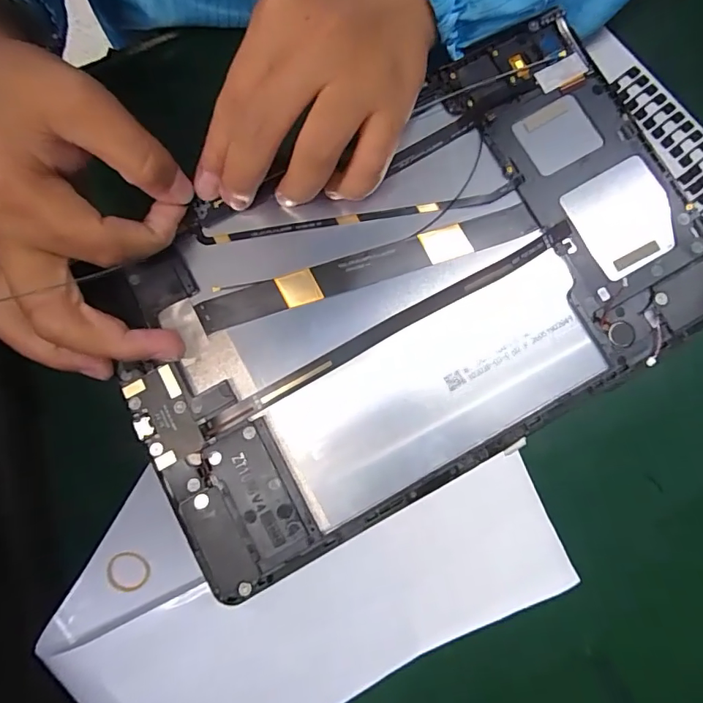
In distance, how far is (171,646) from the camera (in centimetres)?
21.9

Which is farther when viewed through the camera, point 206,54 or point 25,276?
point 206,54

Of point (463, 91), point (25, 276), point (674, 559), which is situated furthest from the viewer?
point (674, 559)

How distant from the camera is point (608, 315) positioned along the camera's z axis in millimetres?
186

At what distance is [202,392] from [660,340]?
0.603 feet

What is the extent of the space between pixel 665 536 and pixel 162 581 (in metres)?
0.24

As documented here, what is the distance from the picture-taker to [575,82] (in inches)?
7.56

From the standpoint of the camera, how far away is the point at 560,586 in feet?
0.76

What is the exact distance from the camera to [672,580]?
0.762 feet

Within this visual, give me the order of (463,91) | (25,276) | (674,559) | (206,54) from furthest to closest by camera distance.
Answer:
(206,54)
(674,559)
(463,91)
(25,276)

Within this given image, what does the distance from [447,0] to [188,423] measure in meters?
0.20

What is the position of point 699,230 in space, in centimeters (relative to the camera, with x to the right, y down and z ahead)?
(14.6, -5.1, 18.7)

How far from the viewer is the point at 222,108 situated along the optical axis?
0.579ft

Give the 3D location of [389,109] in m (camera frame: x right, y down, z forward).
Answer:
(0.015, -0.092, 0.171)

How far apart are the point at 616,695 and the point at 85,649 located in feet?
0.79

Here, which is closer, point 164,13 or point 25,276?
point 25,276

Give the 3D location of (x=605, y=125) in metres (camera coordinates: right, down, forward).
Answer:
(0.110, -0.098, 0.191)

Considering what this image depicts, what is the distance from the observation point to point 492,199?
196mm

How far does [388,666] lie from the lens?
0.23 meters

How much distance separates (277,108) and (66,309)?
10.2cm

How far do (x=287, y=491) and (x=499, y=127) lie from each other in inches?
6.82

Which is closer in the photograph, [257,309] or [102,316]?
[102,316]

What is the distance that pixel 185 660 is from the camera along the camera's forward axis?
0.22 m
